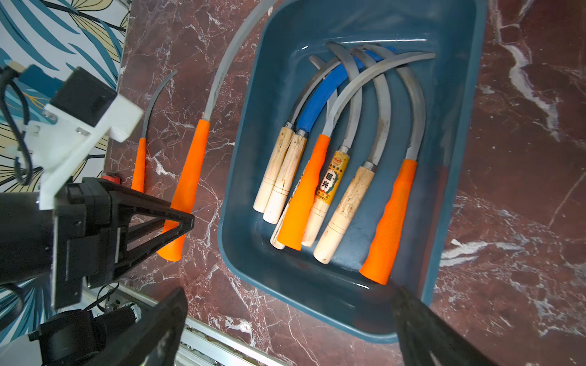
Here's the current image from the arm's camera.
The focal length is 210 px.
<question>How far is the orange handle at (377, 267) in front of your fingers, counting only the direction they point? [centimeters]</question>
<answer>The orange handle at (377, 267): 11.5 cm.</answer>
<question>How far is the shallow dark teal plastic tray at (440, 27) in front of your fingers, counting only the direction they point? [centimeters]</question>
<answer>The shallow dark teal plastic tray at (440, 27): 23.5 cm.</answer>
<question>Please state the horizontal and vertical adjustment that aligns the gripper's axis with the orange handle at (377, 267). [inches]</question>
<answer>Aligning the claw with the orange handle at (377, 267) in the gripper frame takes 4.2 in to the right and 4.3 in down.</answer>
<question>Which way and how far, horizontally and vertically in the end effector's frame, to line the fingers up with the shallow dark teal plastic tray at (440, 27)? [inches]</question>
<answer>To center the shallow dark teal plastic tray at (440, 27) on the tool axis, the gripper moves 7.1 in to the right and 5.1 in up.</answer>
